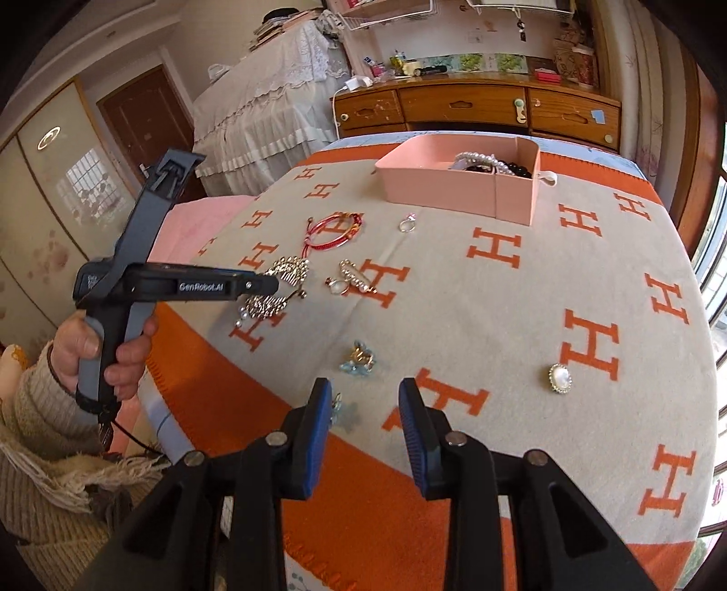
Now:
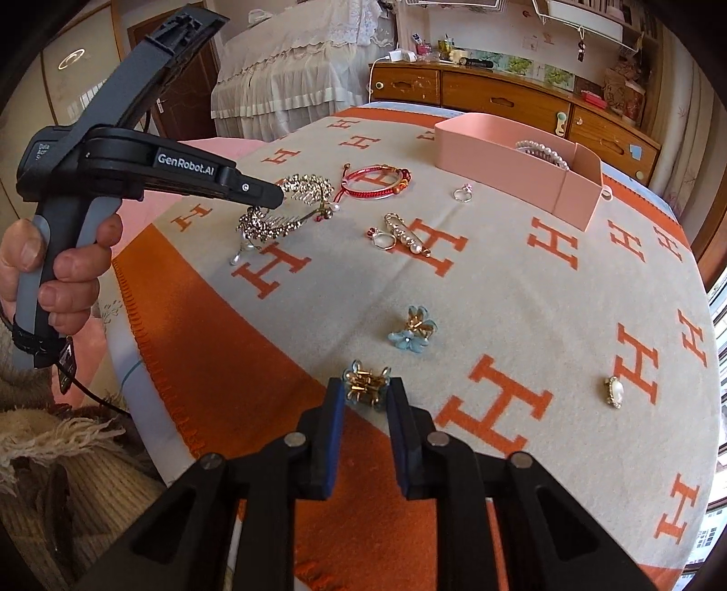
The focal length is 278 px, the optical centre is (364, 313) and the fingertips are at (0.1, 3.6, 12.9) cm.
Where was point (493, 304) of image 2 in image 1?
[431, 322]
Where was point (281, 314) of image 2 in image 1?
[267, 362]
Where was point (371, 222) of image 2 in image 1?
[329, 272]
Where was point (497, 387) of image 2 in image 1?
[434, 393]
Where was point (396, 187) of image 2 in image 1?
[349, 233]
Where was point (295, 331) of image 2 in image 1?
[277, 373]
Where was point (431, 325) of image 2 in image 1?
[369, 353]
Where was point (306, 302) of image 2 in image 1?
[284, 349]
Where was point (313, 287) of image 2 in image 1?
[288, 337]
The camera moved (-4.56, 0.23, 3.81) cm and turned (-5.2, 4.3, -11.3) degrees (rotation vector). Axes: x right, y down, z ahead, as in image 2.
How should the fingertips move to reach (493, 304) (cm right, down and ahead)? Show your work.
Match in image 1: (431, 322)
Lens distortion: too large to triangulate
Estimated depth ~ 15.4 cm
Right of the camera ~ 7.7 cm
Down from the camera ~ -0.5 cm
Offset = (right, down, depth) - fingertips = (7.7, -0.5, 15.4) - (0.1, 3.6, 12.9) = (7.6, -4.1, 2.5) cm
Between the fingers? no
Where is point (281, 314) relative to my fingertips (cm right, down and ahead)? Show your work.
Match in image 1: (267, 362)
Lens distortion: too large to triangulate
Estimated depth ~ 16.6 cm
Right of the camera = (x - centre x) * depth / focal length = (281 - 364) * 16.6 / 278 = -5.0 cm
Down from the camera = (y - centre y) * depth / focal length = (314 - 313) * 16.6 / 278 = 0.1 cm
Offset = (right, down, depth) - fingertips = (-5.0, 0.1, 16.6) - (0.1, 3.6, 12.9) = (-5.1, -3.5, 3.7) cm
Between the fingers? no
